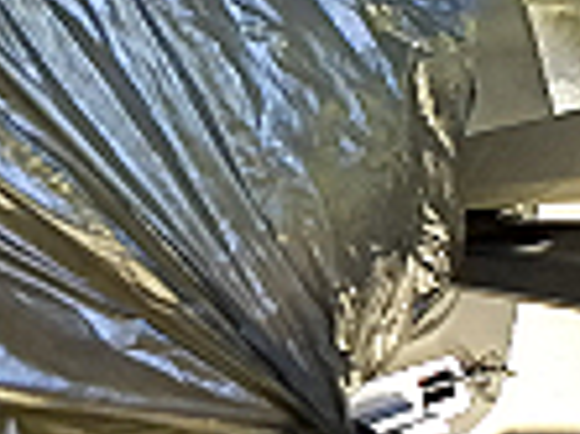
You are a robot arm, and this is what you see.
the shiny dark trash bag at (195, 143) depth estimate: 5.1in.
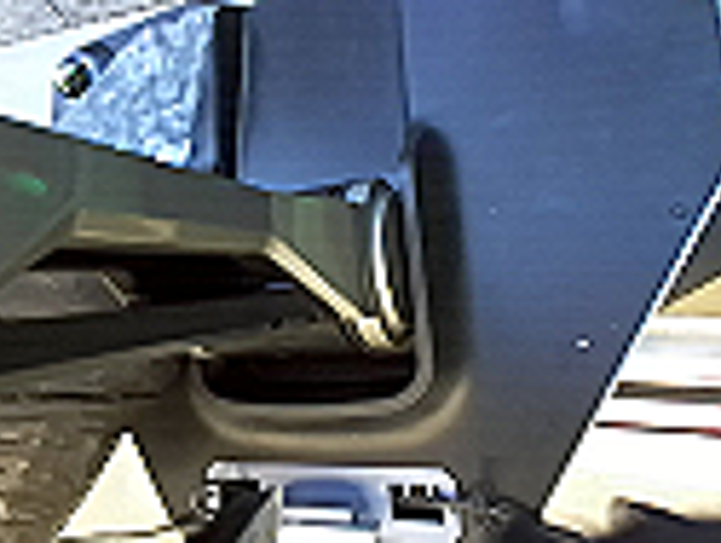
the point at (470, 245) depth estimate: 15.2in.
